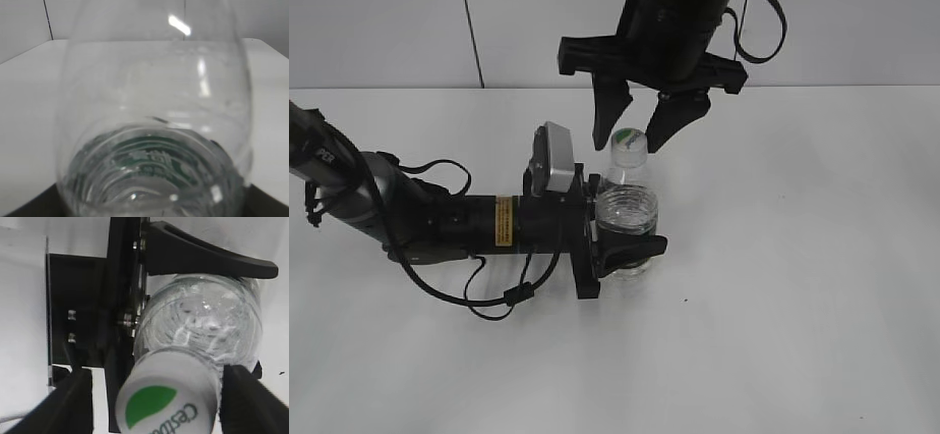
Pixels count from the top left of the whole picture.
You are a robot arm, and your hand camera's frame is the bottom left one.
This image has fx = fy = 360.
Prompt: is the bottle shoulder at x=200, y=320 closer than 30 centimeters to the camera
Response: Yes.

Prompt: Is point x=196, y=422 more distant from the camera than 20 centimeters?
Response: No.

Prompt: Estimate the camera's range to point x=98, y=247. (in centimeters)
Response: In camera coordinates, point x=98, y=247 has a depth of 28.8 centimeters.

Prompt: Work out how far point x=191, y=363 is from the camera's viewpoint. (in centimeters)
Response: Relative to the camera, point x=191, y=363 sits at a depth of 11.5 centimeters.

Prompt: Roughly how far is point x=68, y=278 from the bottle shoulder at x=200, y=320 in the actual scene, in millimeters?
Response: Measured point to point, point x=68, y=278 and the bottle shoulder at x=200, y=320 are 70 millimeters apart.

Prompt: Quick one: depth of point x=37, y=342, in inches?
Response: In this image, the depth of point x=37, y=342 is roughly 5.4 inches.

